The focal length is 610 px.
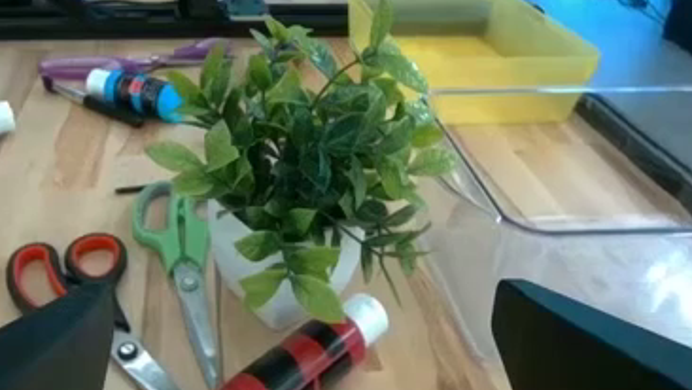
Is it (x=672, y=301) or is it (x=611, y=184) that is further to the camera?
(x=611, y=184)

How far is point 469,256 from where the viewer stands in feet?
1.19

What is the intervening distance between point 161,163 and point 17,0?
0.57 metres

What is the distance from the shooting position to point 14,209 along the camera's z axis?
41.8cm

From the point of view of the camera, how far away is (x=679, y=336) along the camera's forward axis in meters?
0.38

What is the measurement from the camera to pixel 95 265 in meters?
0.38

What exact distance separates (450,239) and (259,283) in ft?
0.46

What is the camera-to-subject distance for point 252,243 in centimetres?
30.1

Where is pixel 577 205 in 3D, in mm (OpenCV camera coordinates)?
(175, 8, 498)

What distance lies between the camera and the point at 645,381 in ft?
0.25

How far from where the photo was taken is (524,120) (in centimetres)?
60.8

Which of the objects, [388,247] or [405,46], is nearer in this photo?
[388,247]

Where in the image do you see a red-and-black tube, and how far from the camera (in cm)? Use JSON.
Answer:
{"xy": [299, 370], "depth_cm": 29.1}

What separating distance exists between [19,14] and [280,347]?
616 mm

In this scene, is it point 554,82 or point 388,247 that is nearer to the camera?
point 388,247

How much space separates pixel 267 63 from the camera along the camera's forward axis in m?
0.32

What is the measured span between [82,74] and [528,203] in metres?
0.44

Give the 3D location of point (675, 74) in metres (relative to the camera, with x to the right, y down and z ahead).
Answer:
(1.552, -0.569, 3.166)
